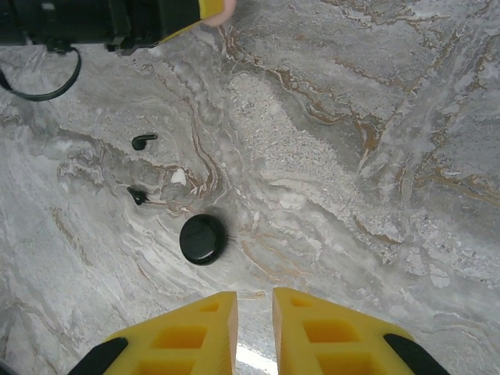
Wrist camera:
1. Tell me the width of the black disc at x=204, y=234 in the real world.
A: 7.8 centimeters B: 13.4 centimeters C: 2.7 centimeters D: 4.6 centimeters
D
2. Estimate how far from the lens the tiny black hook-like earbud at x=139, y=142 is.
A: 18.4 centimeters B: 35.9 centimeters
B
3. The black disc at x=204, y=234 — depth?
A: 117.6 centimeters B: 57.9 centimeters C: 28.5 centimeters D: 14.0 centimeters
C
